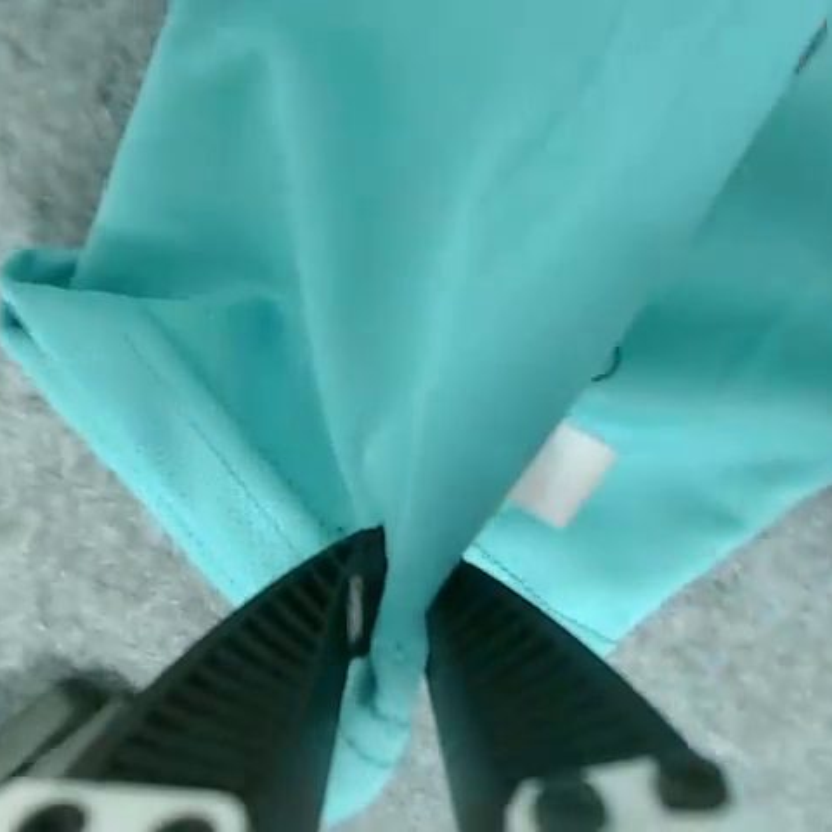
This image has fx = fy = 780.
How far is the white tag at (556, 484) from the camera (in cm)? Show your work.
Physical size: about 2.2 cm
Opposite edges: (535, 515), (590, 435)
Size in pixels = sqrt((590 - 535)^2 + (515 - 435)^2) = 97 px
Distance from the camera = focal length * physical size / size in pixels = 780 * 2.2 / 97 = 17.7 cm
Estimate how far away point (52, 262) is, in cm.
16.4
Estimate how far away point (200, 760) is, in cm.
8.2
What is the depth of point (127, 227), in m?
0.154
